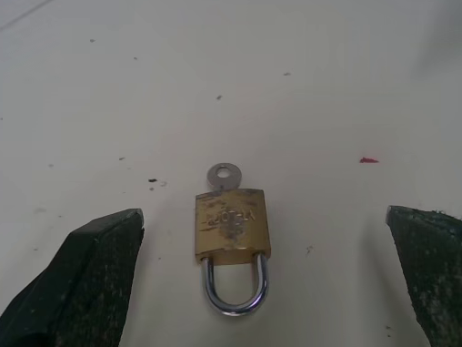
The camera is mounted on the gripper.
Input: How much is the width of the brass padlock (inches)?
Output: Roughly 0.9in.
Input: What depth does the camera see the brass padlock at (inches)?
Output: Roughly 4.1in.
